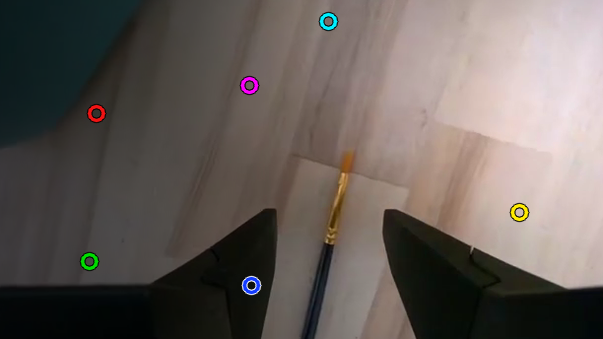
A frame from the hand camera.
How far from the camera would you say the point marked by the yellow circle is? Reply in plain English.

Estimated at 113 mm.

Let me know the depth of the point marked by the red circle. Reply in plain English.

It's about 114 mm away.

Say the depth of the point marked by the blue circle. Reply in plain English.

Estimated at 75 mm.

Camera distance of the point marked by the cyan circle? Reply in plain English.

About 108 mm from the camera.

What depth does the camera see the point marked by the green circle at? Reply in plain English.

Roughly 121 mm.

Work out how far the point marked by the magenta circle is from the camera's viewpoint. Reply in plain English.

111 mm, roughly.

